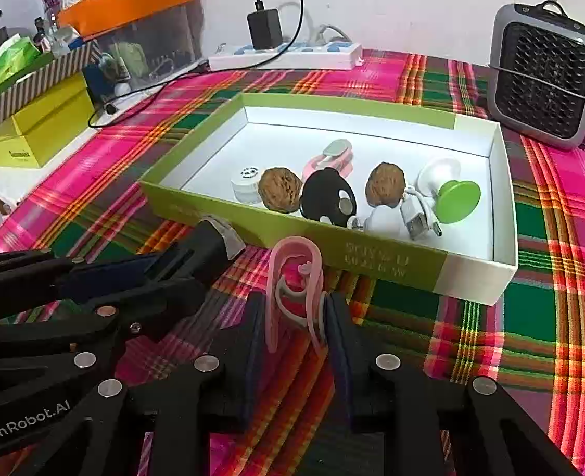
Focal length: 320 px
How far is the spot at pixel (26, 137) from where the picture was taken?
Around 0.319 m
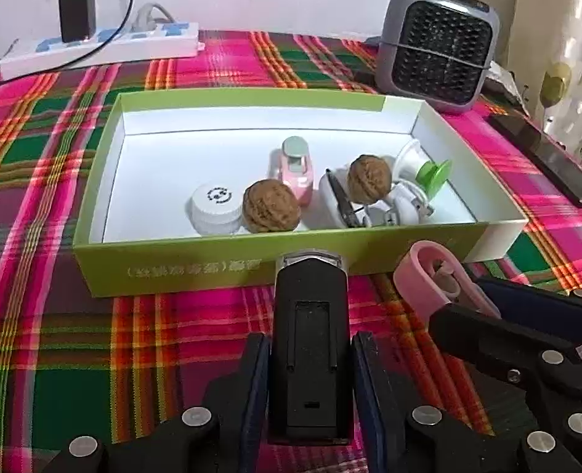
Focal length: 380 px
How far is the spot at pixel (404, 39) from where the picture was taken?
Around 0.319 m
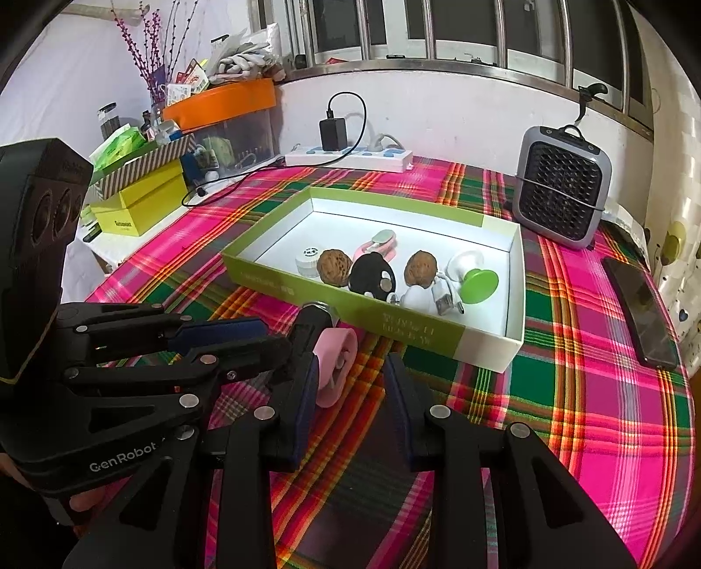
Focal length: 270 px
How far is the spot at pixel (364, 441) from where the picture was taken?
Around 0.132 m
